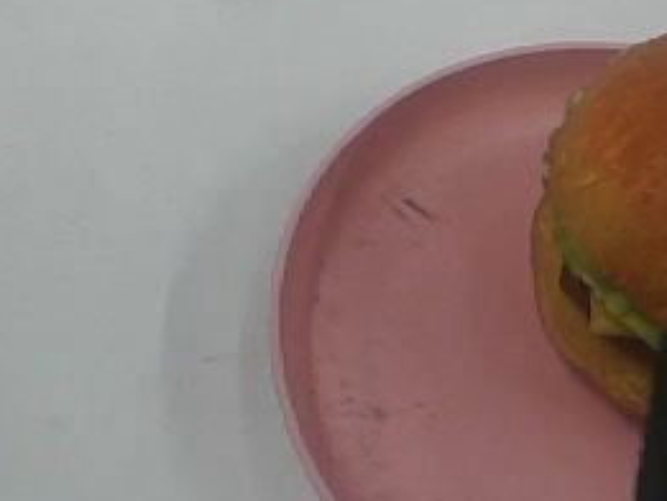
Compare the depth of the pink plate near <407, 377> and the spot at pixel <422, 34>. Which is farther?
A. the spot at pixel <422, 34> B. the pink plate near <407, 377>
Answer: A
